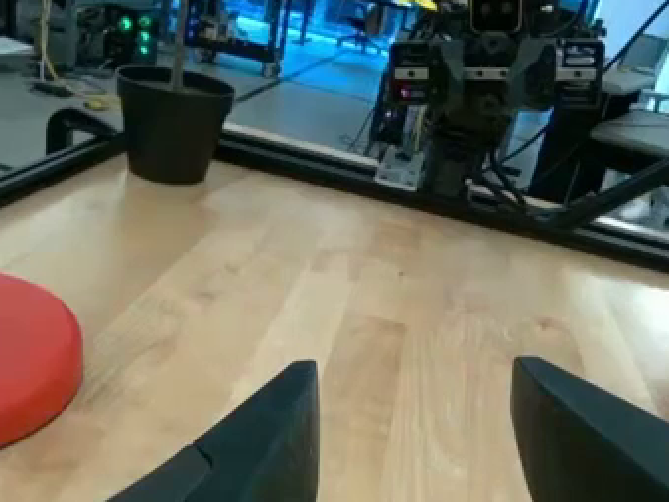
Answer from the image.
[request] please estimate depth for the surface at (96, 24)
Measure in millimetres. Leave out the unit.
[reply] 4551
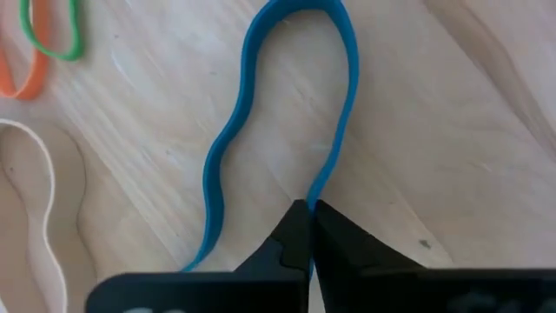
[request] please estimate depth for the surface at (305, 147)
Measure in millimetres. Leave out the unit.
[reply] 108
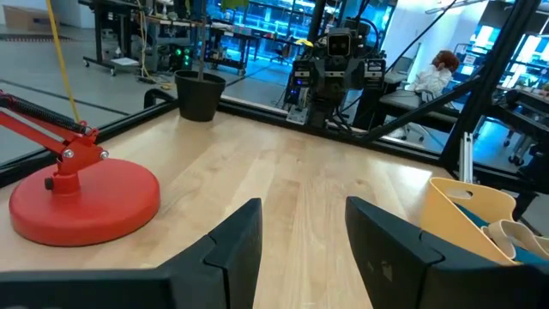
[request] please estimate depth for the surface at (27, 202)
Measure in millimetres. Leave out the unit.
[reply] 277
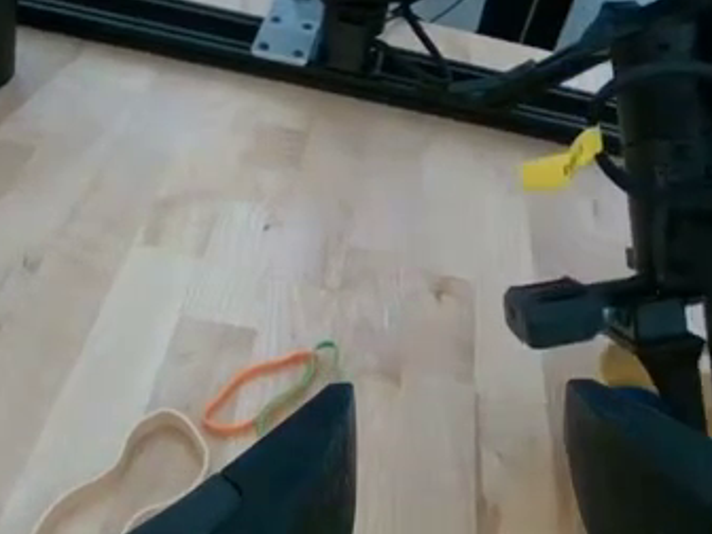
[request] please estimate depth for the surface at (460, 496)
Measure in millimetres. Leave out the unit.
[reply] 373
